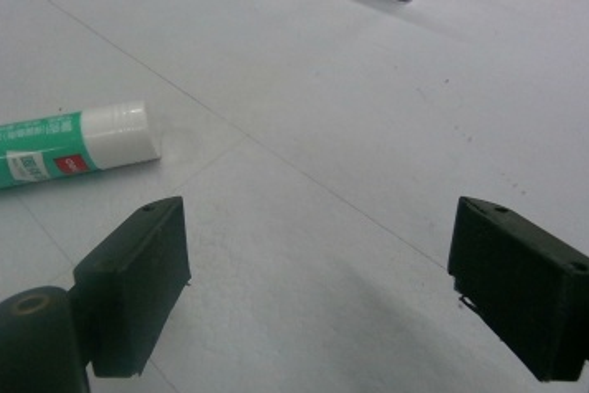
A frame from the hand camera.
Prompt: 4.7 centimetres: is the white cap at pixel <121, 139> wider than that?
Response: No

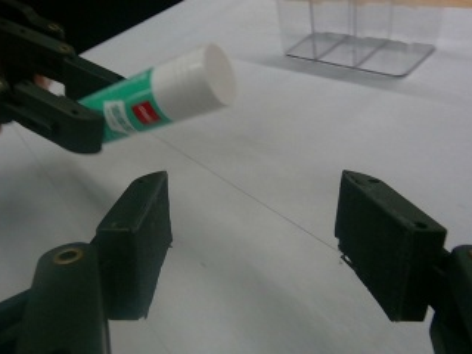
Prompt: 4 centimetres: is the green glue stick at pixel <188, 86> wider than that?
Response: No

